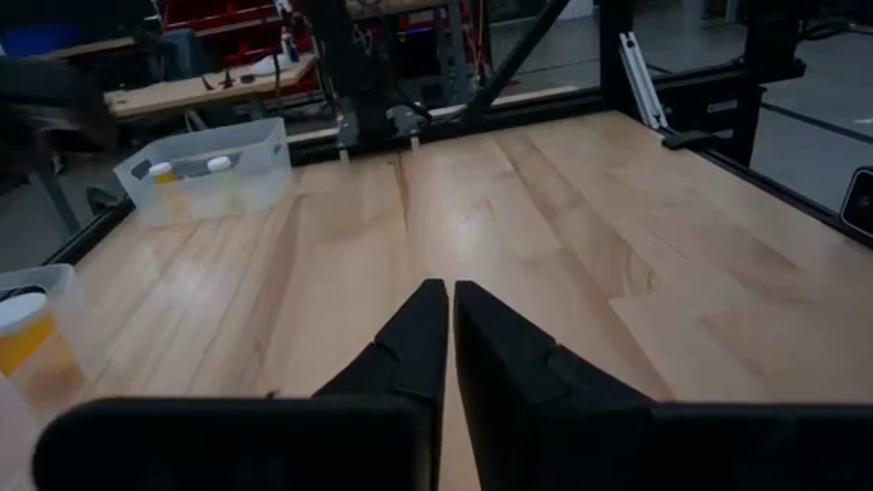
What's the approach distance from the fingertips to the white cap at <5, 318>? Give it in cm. Close to 18.2 centimetres.
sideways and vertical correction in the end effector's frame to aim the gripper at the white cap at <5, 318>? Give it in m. The sideways and vertical offset from the gripper's axis to the white cap at <5, 318> is 0.279 metres to the left and 0.113 metres down.
